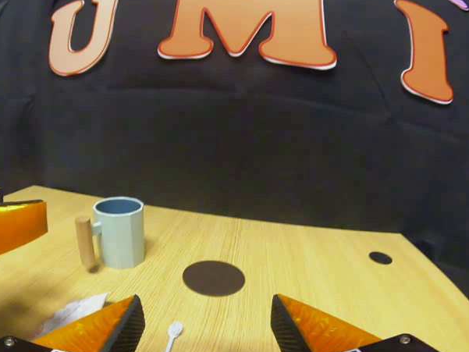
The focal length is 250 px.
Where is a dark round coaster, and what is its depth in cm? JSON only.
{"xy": [213, 278], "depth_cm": 33.7}
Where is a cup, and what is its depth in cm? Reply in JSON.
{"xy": [119, 230], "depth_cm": 32.2}
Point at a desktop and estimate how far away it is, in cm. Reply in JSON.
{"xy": [328, 280], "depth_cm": 33.3}
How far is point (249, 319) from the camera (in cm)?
25.7
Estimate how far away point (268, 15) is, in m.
0.36
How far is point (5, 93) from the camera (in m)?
0.56
